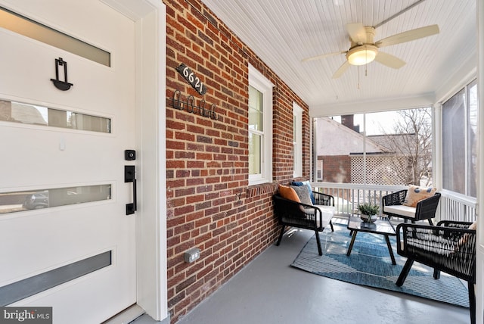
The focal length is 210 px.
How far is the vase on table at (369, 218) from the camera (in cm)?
281.3
